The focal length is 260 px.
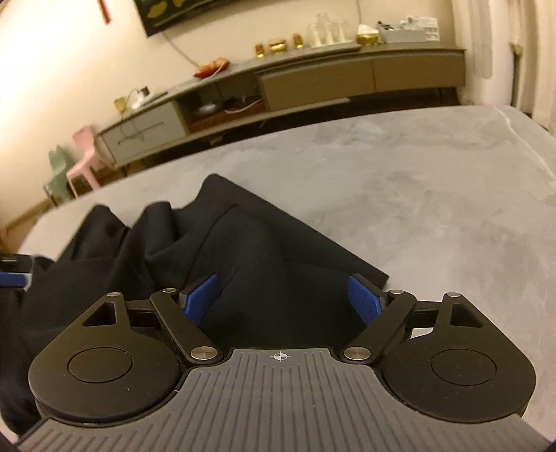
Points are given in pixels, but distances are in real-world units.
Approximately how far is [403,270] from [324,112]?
1466 millimetres

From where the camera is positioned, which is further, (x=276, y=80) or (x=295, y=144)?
(x=276, y=80)

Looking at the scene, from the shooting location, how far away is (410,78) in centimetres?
118.3

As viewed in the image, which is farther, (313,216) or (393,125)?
(393,125)

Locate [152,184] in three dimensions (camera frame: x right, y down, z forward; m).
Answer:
(-0.231, -0.079, 0.421)

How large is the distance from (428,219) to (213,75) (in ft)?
5.014

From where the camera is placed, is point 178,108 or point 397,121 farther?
point 178,108

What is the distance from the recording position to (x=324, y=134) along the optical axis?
0.379 m

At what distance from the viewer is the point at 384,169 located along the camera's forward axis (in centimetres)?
28.9

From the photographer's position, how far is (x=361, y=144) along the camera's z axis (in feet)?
1.110

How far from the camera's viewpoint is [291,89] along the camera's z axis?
1251 mm

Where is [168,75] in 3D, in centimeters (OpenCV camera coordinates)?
(-79.6, -107.0, 146.2)

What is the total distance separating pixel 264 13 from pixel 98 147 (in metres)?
1.774

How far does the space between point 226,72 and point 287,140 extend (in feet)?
3.991

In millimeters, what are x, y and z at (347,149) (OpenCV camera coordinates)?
(88, -108, 337)

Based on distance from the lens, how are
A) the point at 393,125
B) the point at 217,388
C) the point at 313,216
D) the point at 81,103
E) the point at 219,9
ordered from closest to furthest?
the point at 217,388, the point at 313,216, the point at 393,125, the point at 219,9, the point at 81,103

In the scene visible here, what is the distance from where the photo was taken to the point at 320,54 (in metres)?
1.146

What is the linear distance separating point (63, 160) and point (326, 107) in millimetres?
2418

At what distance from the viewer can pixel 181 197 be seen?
0.360m

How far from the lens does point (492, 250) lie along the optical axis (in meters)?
0.175

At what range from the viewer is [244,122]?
1383mm

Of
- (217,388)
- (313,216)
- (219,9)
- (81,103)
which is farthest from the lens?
(81,103)

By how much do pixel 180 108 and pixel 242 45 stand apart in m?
0.583
